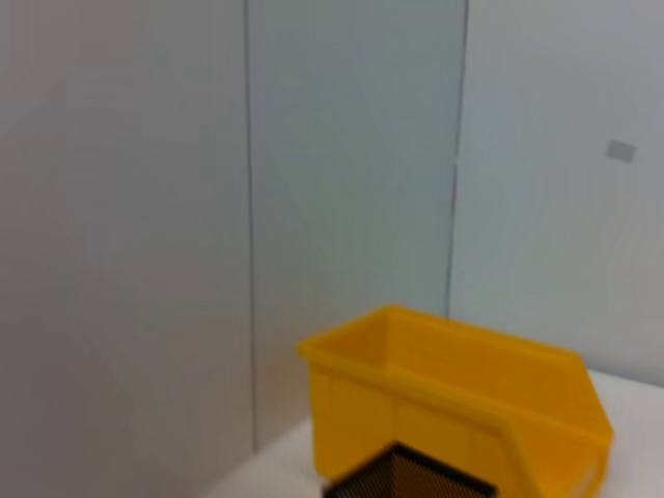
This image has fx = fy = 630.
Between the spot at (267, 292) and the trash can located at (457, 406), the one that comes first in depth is the trash can located at (457, 406).
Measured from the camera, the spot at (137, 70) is 42.9 centimeters away.
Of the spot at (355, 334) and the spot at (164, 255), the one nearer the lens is the spot at (164, 255).
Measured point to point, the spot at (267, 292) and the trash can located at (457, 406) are 20.5 centimeters apart.
